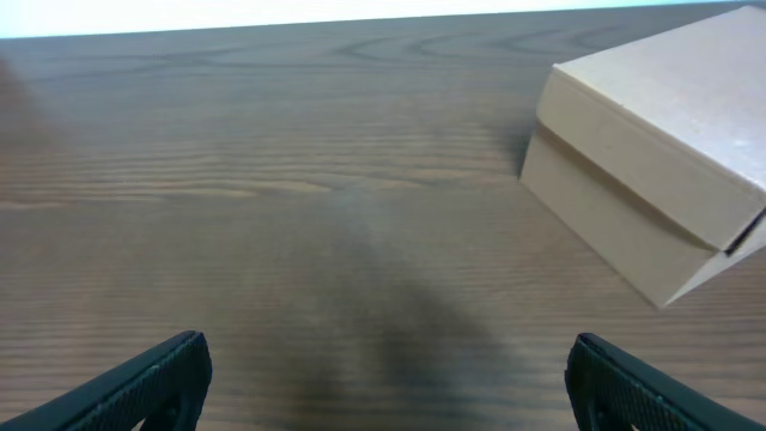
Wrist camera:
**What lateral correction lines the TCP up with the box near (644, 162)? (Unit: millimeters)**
138 millimeters to the right

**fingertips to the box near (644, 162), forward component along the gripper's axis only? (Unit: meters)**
0.126 meters

